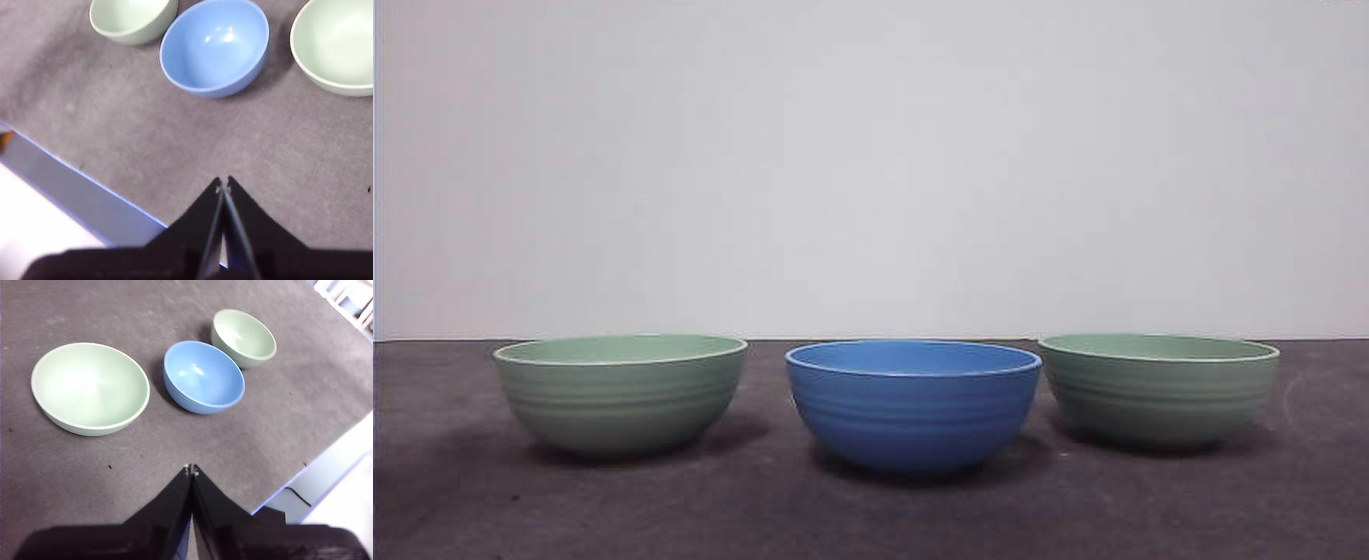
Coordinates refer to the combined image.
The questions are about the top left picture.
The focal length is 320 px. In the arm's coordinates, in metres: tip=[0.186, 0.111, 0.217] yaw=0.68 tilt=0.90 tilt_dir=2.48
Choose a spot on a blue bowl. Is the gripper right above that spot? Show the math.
Blue bowl: pixel (215, 46)
Where the gripper would land: (280, 252)
Gap right in the picture ≈ -0.068 m
Gap up in the picture ≈ 0.264 m
Picture right, in the arm's axes = (cos(yaw), sin(yaw)) = (cos(0.68), sin(0.68)) = (0.778, 0.629)
Picture up, in the arm's axes = (-sin(yaw), cos(yaw)) = (-0.629, 0.778)
Move = gap right · picture right + gap up · picture up = -0.068 · (0.778, 0.629) + 0.264 · (-0.629, 0.778) = (-0.219, 0.163) m
New position = tip + move = (0.186, 0.111) + (-0.219, 0.163) = (-0.033, 0.274) m
Distance to move = √((-0.219)² + 0.163²) = 0.273 m
Lined up (within 0.02 m)? 0.273 ≥ 0.02, so no
